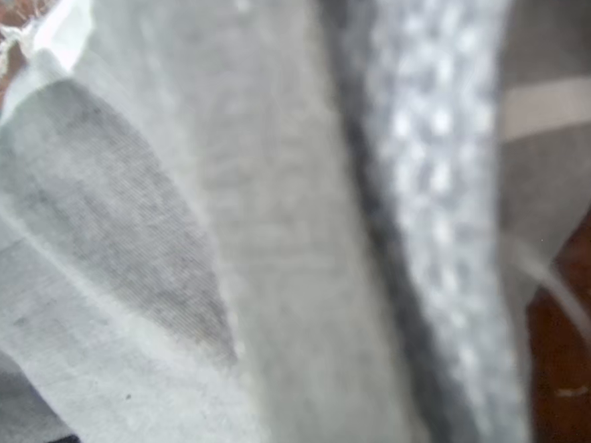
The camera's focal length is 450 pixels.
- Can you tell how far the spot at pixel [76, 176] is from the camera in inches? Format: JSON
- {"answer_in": 5.2}
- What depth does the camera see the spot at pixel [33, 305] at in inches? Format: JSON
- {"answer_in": 6.3}
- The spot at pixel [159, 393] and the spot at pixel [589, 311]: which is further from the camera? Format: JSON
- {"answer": "spot at pixel [159, 393]"}
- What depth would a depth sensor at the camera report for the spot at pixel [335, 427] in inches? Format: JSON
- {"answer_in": 3.1}
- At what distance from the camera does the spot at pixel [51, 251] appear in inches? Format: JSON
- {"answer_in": 5.7}
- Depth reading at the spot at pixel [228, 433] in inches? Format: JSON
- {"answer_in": 5.3}
